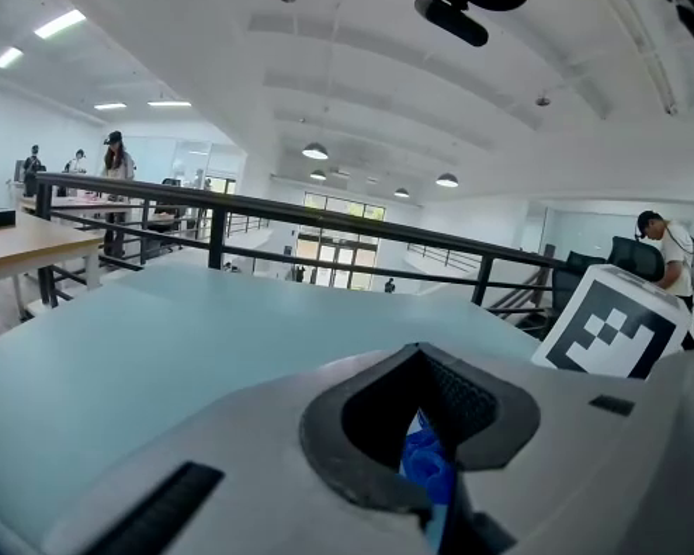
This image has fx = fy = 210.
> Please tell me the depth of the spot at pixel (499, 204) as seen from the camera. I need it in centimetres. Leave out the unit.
408.7
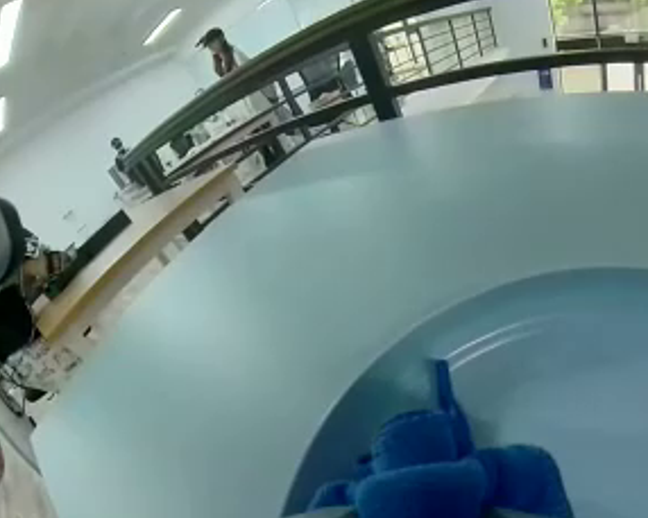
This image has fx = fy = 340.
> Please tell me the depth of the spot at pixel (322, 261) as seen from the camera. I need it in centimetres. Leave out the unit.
34.2
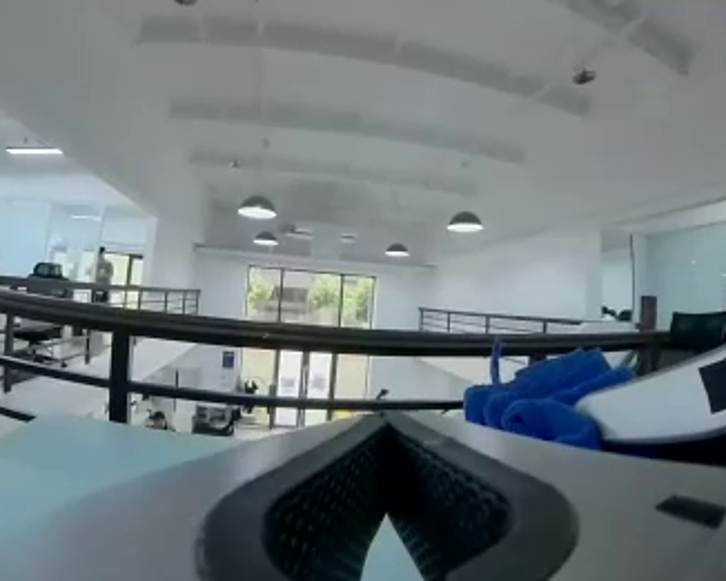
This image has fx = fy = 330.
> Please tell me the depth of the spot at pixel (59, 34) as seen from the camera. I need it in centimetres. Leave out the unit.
156.6
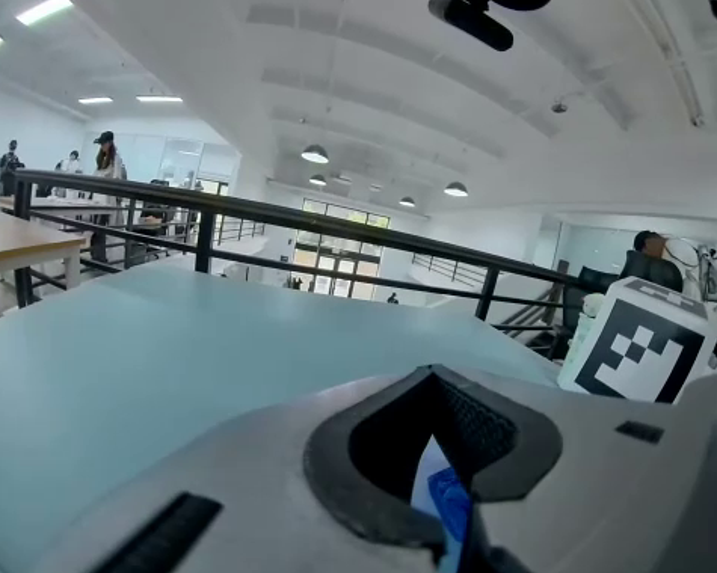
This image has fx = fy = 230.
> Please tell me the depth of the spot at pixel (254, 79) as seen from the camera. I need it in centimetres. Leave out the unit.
303.0
